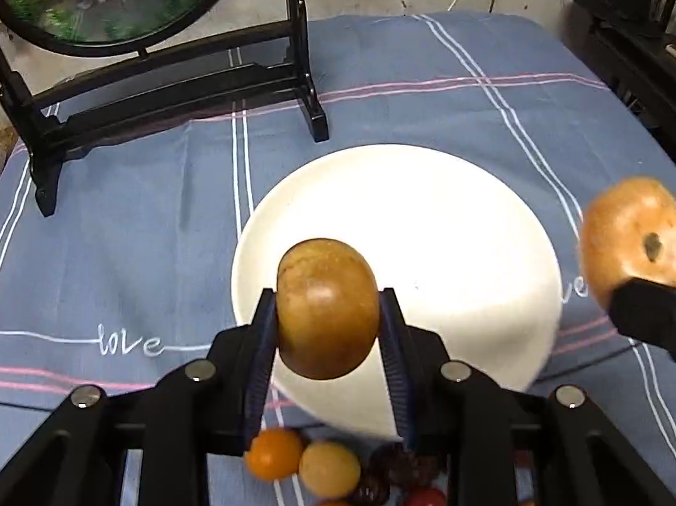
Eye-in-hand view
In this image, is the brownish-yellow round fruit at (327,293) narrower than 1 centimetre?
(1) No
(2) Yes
(1) No

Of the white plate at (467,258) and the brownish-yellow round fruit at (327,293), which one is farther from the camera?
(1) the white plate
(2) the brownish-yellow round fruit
(1) the white plate

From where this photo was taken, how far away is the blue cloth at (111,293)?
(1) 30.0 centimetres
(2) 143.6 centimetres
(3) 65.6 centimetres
(1) 30.0 centimetres

